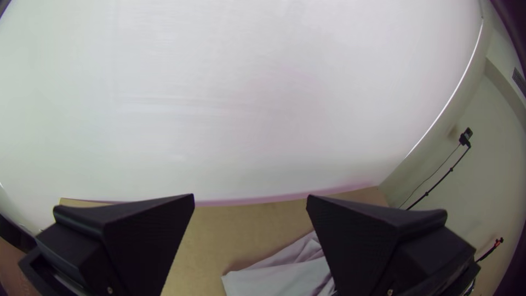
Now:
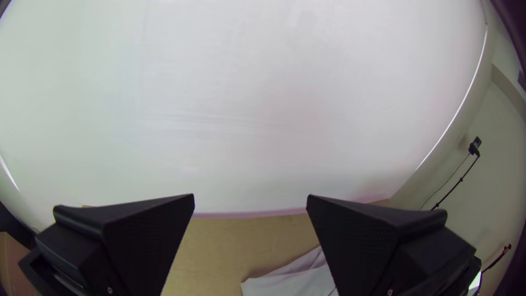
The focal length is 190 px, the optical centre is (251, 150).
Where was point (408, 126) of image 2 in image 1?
[399, 112]
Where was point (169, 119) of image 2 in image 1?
[137, 98]
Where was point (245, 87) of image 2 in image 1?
[218, 60]
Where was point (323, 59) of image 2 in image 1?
[307, 31]
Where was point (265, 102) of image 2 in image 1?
[241, 78]
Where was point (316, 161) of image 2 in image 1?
[301, 145]
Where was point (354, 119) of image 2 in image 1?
[341, 100]
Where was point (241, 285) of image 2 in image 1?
[223, 279]
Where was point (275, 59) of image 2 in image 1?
[252, 29]
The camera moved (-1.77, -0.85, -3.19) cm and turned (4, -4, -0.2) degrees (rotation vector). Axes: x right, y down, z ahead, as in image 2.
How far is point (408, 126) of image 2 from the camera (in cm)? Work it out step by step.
Match in image 1: (399, 112)
Lens distortion: too large to triangulate
Depth ≈ 44.1 cm
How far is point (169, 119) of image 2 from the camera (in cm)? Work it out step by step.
Match in image 1: (137, 98)
Lens distortion: too large to triangulate
Depth ≈ 27.3 cm
